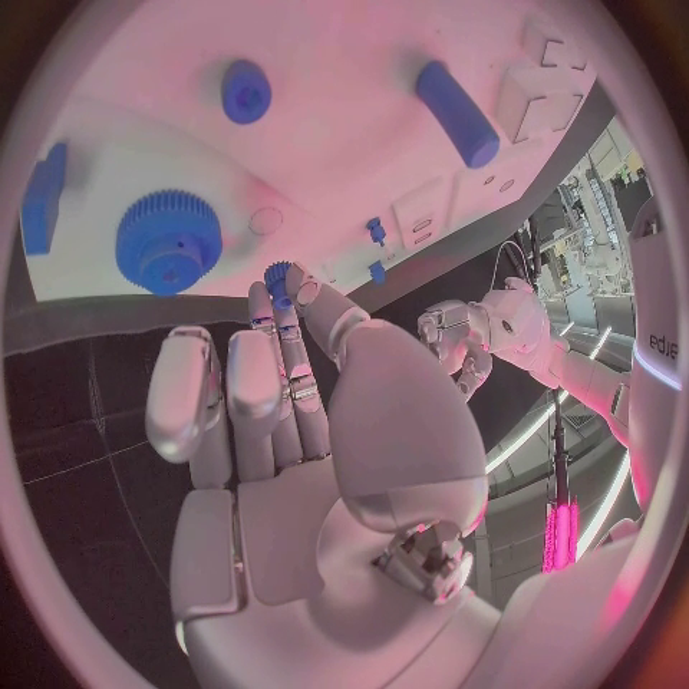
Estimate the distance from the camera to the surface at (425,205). Around 15.3 cm.
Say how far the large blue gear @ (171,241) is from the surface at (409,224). About 19.7 cm apart.
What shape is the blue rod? A straight cylinder.
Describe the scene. A pale robot hand holds a small blue toothed part at the edge of a light-coloured work surface. Several other blue parts, including a large gear and a cylindrical rod, are spread over the surface. Another robot hand and arm are visible to the right, with bright lights and a pink glow in the background.
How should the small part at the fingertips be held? Gently, with a light fingertip pinch.
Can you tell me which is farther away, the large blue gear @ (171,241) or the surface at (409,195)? That's the surface at (409,195).
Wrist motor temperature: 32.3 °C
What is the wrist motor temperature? The wrist motor temperature is 32.3 °C.
